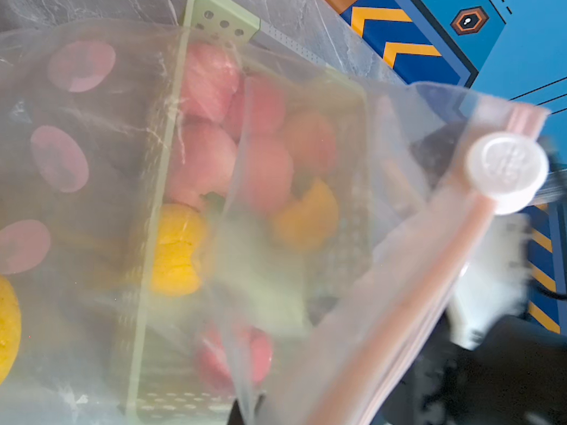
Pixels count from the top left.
The width of the red fruit at (210, 67) is 46 millimeters.
